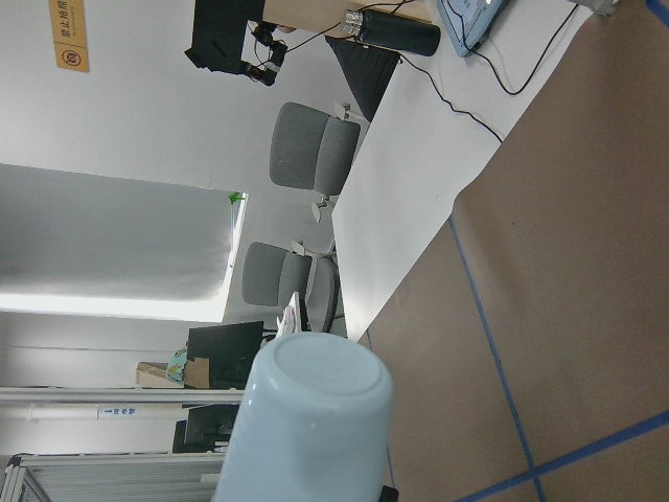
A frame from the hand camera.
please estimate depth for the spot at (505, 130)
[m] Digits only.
0.854
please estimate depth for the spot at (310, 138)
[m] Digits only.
2.499
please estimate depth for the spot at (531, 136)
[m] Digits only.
0.627
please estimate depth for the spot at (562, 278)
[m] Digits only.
0.554
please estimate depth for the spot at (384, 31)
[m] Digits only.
1.090
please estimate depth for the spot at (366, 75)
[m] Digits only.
1.505
